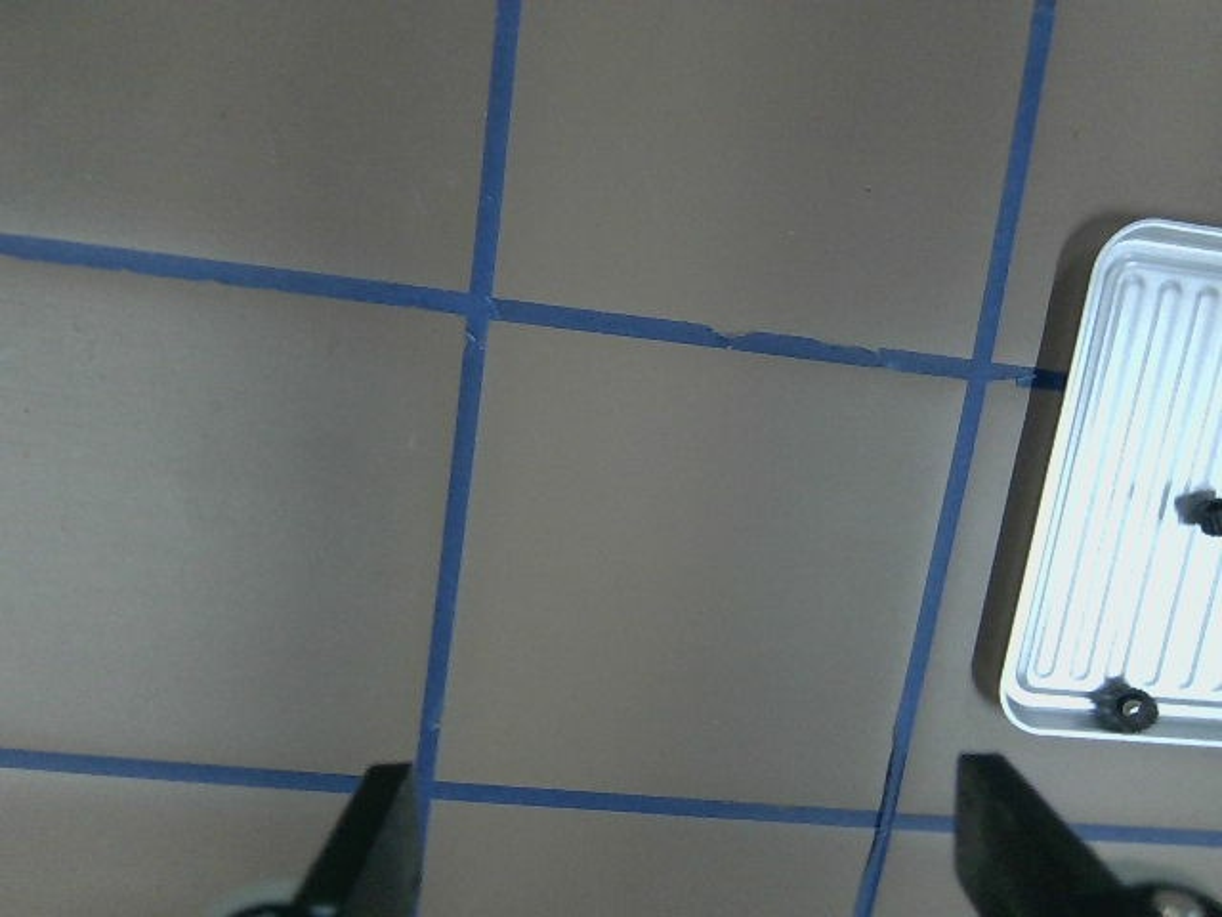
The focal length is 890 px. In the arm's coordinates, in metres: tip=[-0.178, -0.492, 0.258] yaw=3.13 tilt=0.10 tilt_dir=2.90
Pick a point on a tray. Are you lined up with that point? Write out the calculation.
Tray: pixel (1129, 478)
Spot straight below the gripper: (587, 506)
Offset right in the picture ≈ 0.273 m
Offset up in the picture ≈ 0.003 m
Picture right, in the arm's axes = (cos(yaw), sin(yaw)) = (cos(3.13), sin(3.13)) = (-1.000, 0.012)
Picture up, in the arm's axes = (-sin(yaw), cos(yaw)) = (-0.012, -1.000)
Move = offset right × picture right + offset up × picture up = 0.273 × (-1.000, 0.012) + 0.003 × (-0.012, -1.000) = (-0.273, 0.000) m
Target = tip + move = (-0.178, -0.492) + (-0.273, 0.000) = (-0.451, -0.492) m
Distance to move = √((-0.273)² + 0.000²) = 0.273 m
Lined up (within 0.02 m)? 0.273 ≥ 0.02, so no
